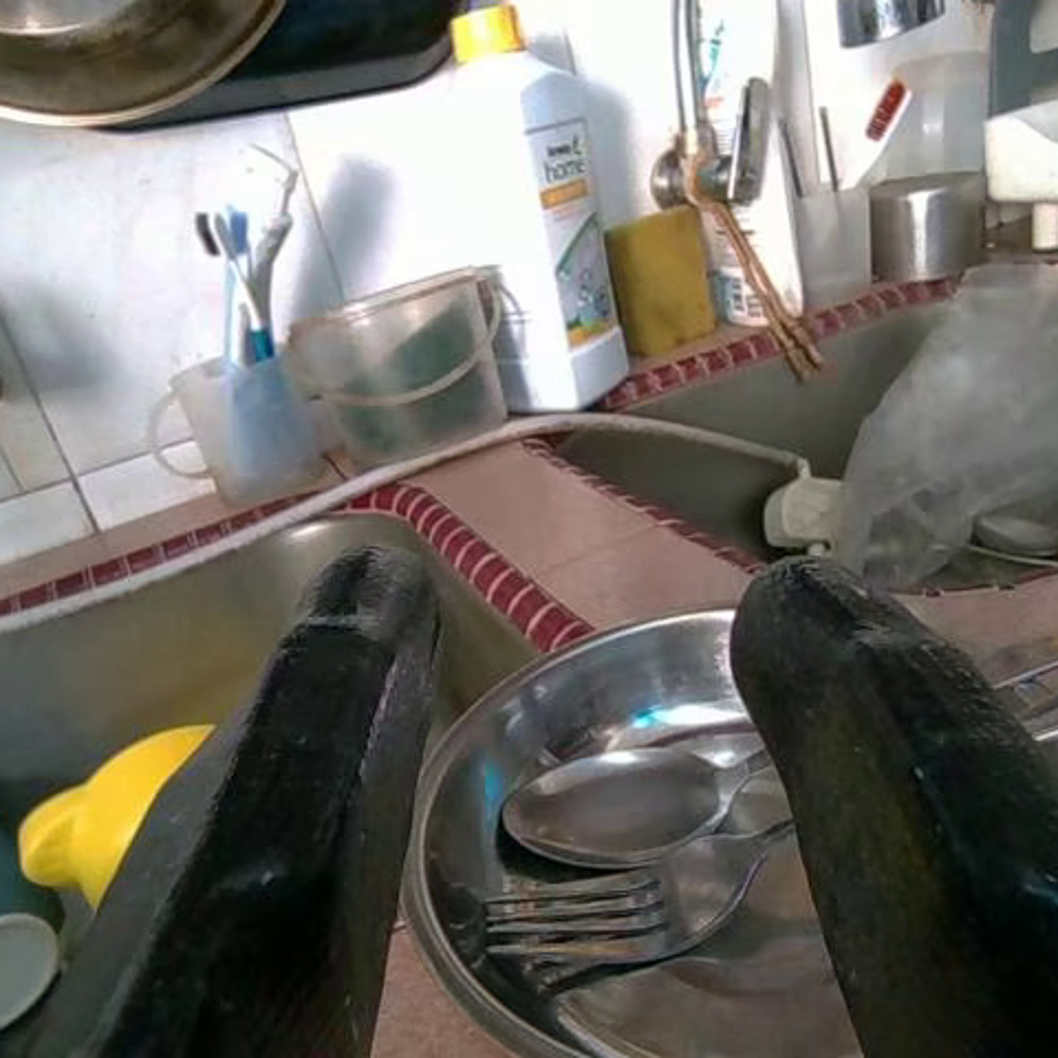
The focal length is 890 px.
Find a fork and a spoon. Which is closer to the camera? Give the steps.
Fork: at (576, 909), depth ≈ 18.4 cm
Spoon: at (611, 801), depth ≈ 21.0 cm
Compare the depths: 18.4 < 21.0
Closer: fork
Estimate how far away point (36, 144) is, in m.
0.468
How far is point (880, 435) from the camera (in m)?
0.568
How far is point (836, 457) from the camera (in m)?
0.631
